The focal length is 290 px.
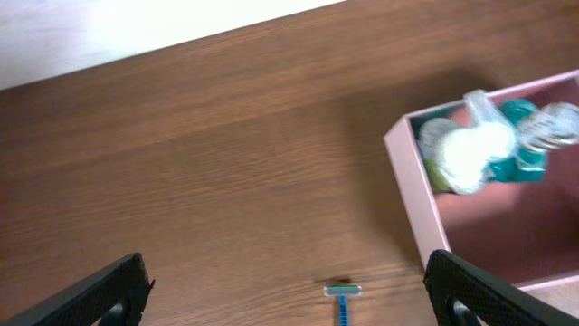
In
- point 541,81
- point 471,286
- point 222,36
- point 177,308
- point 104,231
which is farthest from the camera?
point 222,36

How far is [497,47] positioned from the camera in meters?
0.408

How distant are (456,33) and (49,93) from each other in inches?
24.75

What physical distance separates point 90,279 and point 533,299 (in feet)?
0.339

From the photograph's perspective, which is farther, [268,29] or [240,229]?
[268,29]

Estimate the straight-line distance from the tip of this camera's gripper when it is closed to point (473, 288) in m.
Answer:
0.052

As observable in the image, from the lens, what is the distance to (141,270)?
0.304ft

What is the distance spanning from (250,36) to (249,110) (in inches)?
4.69

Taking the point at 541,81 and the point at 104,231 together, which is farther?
the point at 104,231

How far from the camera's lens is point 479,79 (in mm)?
403

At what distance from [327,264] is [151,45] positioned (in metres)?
0.414

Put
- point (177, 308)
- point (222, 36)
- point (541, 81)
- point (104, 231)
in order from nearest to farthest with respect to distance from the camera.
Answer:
point (541, 81) → point (177, 308) → point (104, 231) → point (222, 36)

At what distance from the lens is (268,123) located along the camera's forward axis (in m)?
0.421

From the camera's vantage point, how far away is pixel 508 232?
1.195 ft

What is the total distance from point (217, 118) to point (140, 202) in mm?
163

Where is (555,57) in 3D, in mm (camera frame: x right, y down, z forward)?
(363, -145, 398)

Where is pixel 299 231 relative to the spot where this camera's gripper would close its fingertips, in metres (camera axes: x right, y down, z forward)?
(0.013, 0.056, 0.296)

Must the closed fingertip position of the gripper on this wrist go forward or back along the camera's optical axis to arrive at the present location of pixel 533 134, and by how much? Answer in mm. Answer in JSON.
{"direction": "forward", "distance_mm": 132}

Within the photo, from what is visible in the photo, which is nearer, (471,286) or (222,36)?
(471,286)

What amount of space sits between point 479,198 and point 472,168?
0.146 metres

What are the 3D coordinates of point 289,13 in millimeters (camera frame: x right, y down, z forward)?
(-1, -230, 446)

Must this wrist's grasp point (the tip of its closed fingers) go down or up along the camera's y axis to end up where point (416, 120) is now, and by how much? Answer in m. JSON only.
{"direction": "up", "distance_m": 0.080}

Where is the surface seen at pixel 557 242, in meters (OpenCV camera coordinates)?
(0.327, 0.096, 0.356)

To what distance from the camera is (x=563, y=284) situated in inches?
13.81

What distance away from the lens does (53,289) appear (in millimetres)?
408

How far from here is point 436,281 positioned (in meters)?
0.091

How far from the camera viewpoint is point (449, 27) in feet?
1.379
